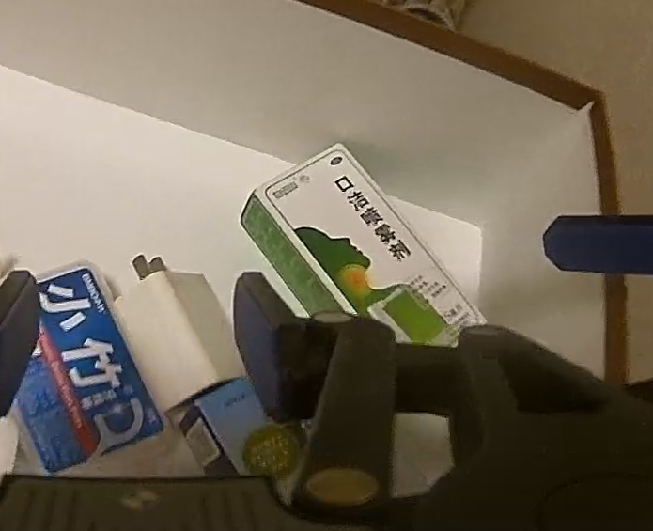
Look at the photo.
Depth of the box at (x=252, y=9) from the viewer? about 10.9 inches
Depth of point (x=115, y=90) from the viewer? about 13.2 inches
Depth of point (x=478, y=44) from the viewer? about 11.0 inches
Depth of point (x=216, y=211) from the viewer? about 13.3 inches
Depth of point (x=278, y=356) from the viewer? about 4.4 inches
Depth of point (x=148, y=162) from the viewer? about 13.3 inches
